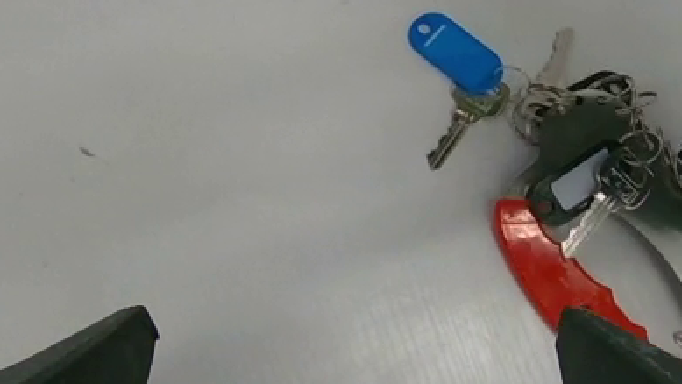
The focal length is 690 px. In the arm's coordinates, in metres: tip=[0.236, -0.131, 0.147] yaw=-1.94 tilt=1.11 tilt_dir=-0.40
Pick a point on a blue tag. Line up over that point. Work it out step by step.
Blue tag: at (444, 42)
Spot straight below the gripper: (321, 366)
Error right in the picture ≈ 0.055 m
Error up in the picture ≈ 0.146 m
Picture right, in the arm's axes = (cos(yaw), sin(yaw)) = (cos(-1.94), sin(-1.94)) = (-0.361, -0.933)
Picture up, in the arm's axes = (-sin(yaw), cos(yaw)) = (0.933, -0.361)
Move = error right × picture right + error up × picture up = 0.055 × (-0.361, -0.933) + 0.146 × (0.933, -0.361) = (0.116, -0.104) m
New position = tip + move = (0.236, -0.131) + (0.116, -0.104) = (0.352, -0.235) m
Length of the move = √(0.116² + (-0.104)²) = 0.156 m
Lined up before moving (within 0.02 m)? 0.156 ≥ 0.02, so no
